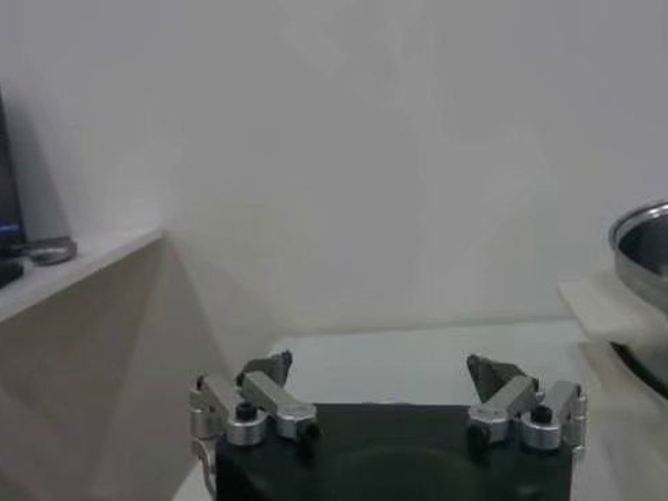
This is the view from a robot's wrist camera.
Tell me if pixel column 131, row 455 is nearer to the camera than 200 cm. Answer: yep
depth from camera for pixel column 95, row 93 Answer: 71.8 cm
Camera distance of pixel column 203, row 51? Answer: 65.7 cm
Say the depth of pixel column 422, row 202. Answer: 63.2 cm
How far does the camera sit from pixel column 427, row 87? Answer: 59.3 cm
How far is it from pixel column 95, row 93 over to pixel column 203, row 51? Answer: 19.6 cm
